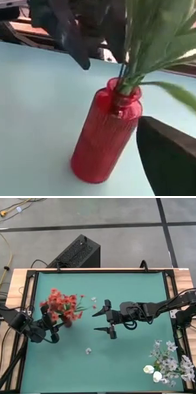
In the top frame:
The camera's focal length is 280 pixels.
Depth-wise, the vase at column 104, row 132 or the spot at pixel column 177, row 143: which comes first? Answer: spot at pixel column 177, row 143
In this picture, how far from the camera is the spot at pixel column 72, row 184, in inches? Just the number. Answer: 13.5
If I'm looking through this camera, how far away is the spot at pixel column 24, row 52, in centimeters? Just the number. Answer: 52.7
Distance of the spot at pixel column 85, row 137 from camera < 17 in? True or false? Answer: True.
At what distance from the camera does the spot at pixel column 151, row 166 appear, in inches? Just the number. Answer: 4.0
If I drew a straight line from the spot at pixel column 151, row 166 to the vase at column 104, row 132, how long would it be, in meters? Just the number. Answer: 0.199
